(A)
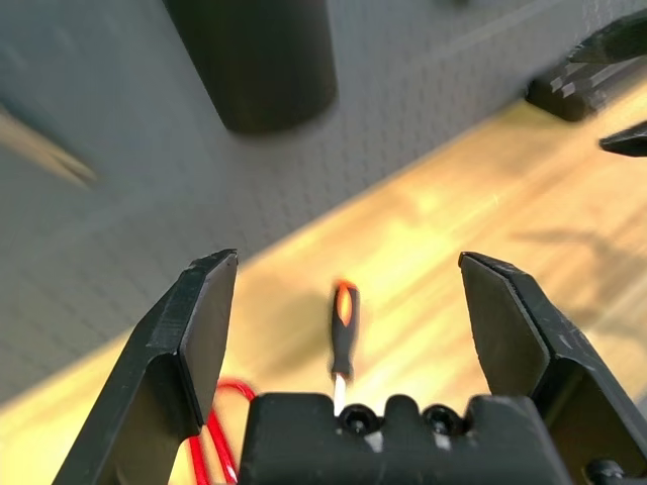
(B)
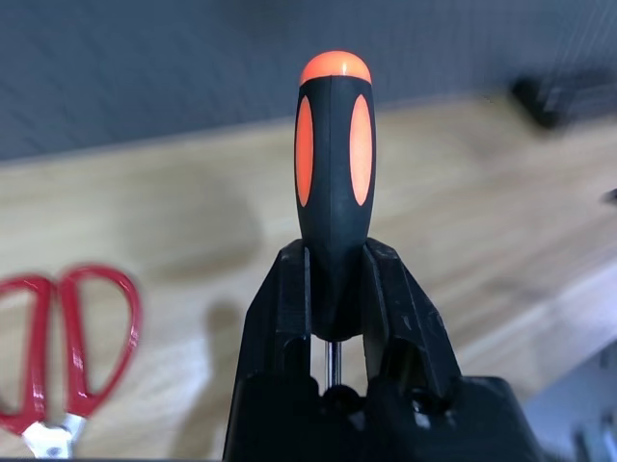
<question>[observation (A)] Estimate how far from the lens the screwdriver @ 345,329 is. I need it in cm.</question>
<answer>32 cm</answer>
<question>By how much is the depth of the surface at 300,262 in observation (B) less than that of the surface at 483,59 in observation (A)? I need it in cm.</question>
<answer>31 cm</answer>
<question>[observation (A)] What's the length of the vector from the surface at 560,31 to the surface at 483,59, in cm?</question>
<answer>14 cm</answer>
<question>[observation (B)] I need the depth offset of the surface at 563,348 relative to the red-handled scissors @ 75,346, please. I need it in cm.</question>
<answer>9 cm</answer>
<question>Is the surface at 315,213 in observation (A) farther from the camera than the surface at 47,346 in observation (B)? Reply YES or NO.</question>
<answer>YES</answer>
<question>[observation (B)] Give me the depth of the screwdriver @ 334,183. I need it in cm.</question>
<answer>11 cm</answer>
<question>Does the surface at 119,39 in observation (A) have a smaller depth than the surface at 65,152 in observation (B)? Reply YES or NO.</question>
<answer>YES</answer>
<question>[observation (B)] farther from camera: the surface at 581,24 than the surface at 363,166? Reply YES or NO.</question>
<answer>YES</answer>
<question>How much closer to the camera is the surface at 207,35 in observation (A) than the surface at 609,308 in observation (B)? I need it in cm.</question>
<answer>19 cm</answer>
